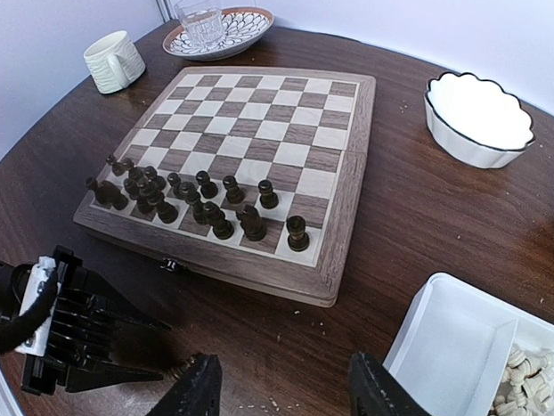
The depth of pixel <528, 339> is 16.6 cm.
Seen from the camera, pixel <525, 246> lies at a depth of 22.6 cm.
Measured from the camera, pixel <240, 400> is 19.7 cm away.
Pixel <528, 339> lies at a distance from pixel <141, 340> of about 32.7 cm.
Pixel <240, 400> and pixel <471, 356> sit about 18.4 cm from each other.
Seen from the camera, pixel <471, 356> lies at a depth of 18.4 cm.
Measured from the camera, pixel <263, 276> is 22.6 cm away.
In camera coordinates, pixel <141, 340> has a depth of 23.0 cm.
